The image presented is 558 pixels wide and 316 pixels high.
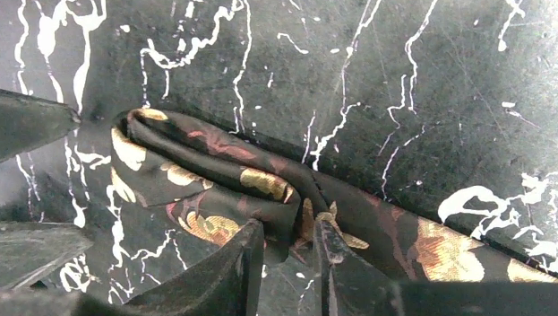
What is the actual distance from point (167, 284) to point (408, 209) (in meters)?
0.093

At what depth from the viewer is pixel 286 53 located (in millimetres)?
148

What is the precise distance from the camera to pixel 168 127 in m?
0.169

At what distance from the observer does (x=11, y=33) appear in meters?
0.224

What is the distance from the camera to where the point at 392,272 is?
13.6cm

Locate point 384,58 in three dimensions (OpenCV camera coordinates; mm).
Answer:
(36, -33, 131)

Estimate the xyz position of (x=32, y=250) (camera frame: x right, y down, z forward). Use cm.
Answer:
(-8.8, 3.3, 14.3)

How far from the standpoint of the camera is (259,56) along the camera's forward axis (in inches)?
6.05

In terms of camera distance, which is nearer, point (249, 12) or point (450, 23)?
point (450, 23)

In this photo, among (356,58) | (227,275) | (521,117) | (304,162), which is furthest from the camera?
(304,162)

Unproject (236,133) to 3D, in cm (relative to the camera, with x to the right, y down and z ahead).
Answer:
(-1.8, -1.0, 17.1)

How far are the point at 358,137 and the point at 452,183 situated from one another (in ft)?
0.122

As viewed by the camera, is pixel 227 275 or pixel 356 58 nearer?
pixel 227 275

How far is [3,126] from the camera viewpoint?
198 mm

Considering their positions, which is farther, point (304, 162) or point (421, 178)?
point (304, 162)

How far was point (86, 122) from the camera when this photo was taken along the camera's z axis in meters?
0.217

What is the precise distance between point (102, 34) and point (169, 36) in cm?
4.1

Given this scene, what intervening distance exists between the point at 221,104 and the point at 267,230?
0.190 feet

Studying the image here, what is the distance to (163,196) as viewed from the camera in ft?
0.518

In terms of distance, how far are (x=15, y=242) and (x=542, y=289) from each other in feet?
0.520

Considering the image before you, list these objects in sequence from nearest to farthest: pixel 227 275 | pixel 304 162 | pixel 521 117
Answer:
pixel 227 275, pixel 521 117, pixel 304 162

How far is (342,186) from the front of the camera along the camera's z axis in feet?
0.474

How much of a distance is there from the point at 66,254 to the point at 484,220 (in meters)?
0.153
